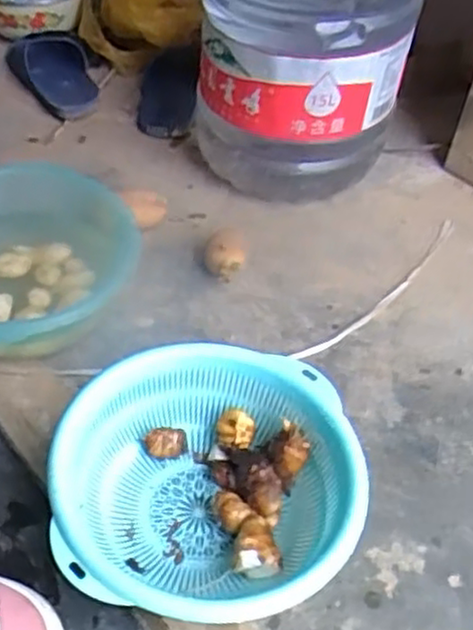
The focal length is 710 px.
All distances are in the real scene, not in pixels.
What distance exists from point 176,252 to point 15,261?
0.622 ft

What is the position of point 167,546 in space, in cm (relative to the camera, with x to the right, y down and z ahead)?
(-5.8, 19.0, 57.4)

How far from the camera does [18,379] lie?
2.234 feet

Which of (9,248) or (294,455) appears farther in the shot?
(9,248)

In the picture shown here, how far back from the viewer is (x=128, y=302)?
0.769 m

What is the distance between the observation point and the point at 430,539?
1.979ft

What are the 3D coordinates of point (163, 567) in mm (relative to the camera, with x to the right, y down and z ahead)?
(-59, 203, 561)

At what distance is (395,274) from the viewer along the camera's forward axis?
820mm

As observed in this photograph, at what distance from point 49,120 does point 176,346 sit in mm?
519

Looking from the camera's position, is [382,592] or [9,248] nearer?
[382,592]

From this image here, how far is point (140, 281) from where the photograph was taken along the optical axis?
0.788 meters

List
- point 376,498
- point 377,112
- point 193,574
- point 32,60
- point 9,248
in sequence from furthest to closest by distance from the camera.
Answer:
point 32,60
point 377,112
point 9,248
point 376,498
point 193,574

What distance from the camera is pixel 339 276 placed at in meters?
0.809

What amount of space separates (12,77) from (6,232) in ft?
1.368

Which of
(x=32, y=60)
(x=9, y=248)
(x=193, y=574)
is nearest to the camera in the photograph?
(x=193, y=574)

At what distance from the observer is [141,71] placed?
1.064m

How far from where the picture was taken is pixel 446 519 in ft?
2.029

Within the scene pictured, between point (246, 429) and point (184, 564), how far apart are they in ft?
0.409

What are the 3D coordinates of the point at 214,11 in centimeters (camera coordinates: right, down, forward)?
(-2.8, -34.7, 82.9)

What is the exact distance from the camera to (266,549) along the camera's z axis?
549 mm

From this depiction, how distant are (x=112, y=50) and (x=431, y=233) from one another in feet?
1.807

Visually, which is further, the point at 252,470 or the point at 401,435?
the point at 401,435

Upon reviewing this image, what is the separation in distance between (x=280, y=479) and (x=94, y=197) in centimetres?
36.3
